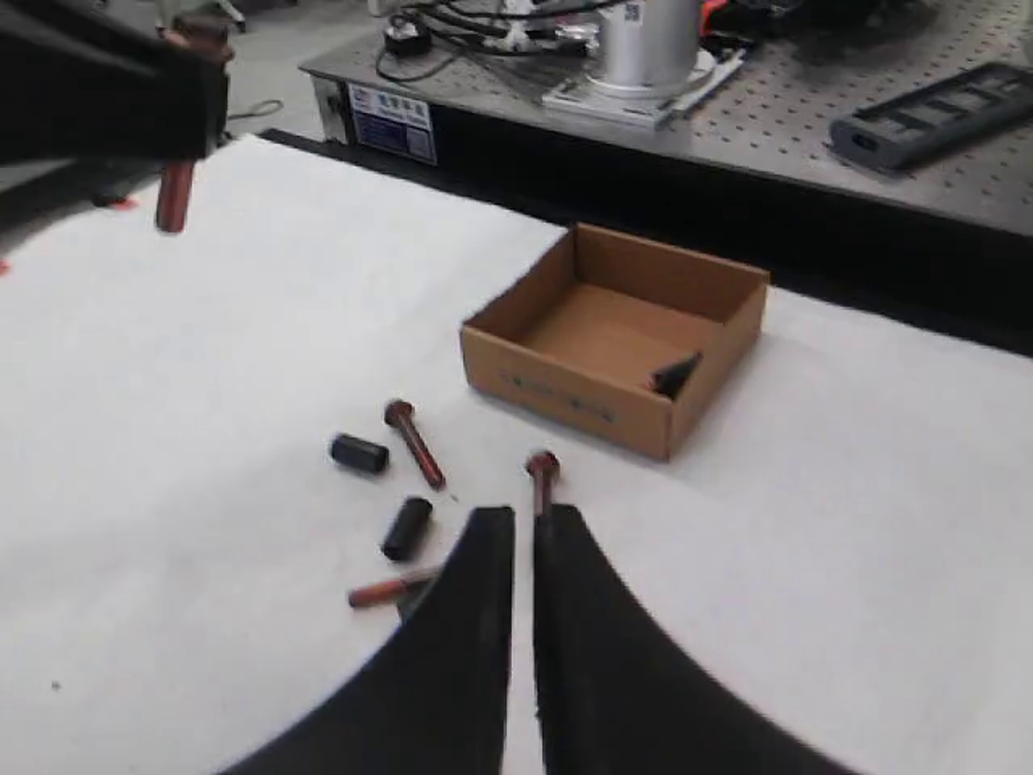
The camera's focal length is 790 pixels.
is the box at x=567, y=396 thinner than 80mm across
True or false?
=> False
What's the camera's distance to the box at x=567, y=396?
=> 0.470m
